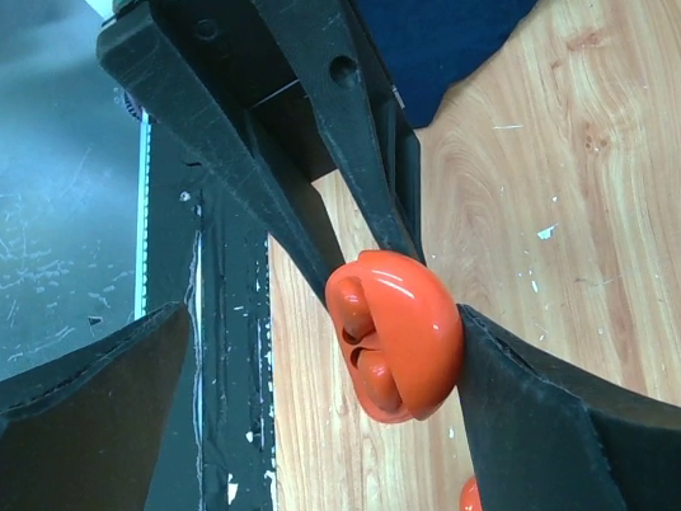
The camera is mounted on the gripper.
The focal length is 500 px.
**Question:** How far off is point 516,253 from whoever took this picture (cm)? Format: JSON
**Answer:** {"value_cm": 38}

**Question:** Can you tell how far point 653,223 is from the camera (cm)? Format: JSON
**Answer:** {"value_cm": 36}

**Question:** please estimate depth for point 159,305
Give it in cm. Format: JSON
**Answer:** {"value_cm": 44}

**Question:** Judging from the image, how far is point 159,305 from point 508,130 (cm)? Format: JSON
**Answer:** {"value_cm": 33}

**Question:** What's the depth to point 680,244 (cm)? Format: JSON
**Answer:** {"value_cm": 35}

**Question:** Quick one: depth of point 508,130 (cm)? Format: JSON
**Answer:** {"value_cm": 40}

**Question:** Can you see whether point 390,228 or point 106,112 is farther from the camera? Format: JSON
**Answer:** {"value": "point 106,112"}

